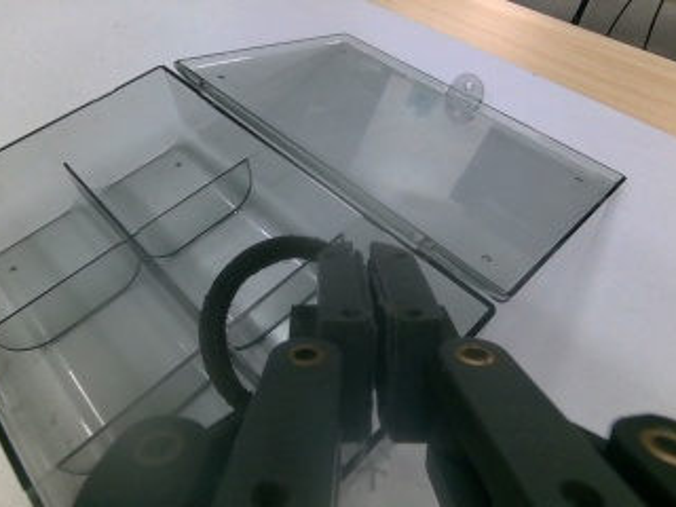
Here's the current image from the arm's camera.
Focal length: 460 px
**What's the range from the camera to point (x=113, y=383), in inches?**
6.6

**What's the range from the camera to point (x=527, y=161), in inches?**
8.9

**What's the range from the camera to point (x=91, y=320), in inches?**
7.2

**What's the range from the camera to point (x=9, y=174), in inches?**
7.3

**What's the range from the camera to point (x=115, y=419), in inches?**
6.0

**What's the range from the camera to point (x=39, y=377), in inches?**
6.7

